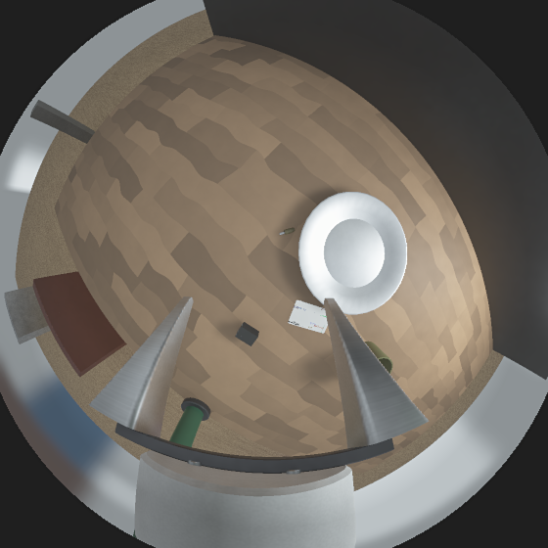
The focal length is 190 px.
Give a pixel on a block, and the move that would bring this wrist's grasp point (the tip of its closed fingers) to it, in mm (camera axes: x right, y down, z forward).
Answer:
(247,334), offset (-43, 103, 239)

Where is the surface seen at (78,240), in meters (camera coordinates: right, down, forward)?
(-0.641, -0.111, 0.358)

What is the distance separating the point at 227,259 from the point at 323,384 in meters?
0.382

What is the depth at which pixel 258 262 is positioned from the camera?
0.368 metres

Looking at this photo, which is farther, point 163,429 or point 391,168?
point 163,429

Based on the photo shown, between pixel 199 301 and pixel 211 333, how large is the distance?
77 mm

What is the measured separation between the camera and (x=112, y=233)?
358 mm

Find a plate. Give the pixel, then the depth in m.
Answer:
[352, 251], 0.361 m

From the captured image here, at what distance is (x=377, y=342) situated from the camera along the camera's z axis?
0.391m

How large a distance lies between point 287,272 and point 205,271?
6.63 inches

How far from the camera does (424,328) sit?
1.276 feet

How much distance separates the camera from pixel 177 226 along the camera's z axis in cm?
35.8

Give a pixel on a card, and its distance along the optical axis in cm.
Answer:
(308, 316), 38.1 cm

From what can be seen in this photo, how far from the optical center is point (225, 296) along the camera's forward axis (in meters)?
0.377

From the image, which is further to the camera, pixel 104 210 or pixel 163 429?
pixel 163 429

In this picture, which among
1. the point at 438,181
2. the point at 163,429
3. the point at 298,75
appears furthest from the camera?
the point at 163,429

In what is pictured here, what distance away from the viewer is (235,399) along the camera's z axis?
1.350 feet

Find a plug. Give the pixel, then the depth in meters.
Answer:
(287, 231), 0.350 meters

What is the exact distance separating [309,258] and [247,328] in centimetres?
18.6

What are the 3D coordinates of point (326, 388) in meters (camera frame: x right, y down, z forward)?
(0.136, 0.296, 0.406)

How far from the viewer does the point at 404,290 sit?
375mm
